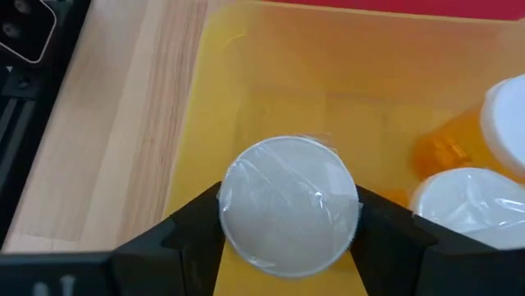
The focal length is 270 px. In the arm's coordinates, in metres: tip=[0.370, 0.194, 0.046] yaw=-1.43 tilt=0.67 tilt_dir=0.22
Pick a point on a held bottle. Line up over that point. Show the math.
Held bottle: pixel (289, 215)
Where the gripper would land: (286, 192)
Gap right in the image ≈ 0.000 m
Gap up in the image ≈ -0.011 m
Image right, in the arm's axes = (cos(yaw), sin(yaw)) = (cos(-1.43), sin(-1.43)) = (0.140, -0.990)
Image up, in the arm's axes = (-sin(yaw), cos(yaw)) = (0.990, 0.140)
Move = gap right · image right + gap up · image up = 0.000 · (0.140, -0.990) + (-0.011) · (0.990, 0.140) = (-0.011, -0.002) m
Target = tip + move = (0.370, 0.194) + (-0.011, -0.002) = (0.359, 0.192) m
Distance to move = √((-0.011)² + (-0.002)²) = 0.011 m
Lined up before the move (within 0.02 m)? 0.011 < 0.02, so yes
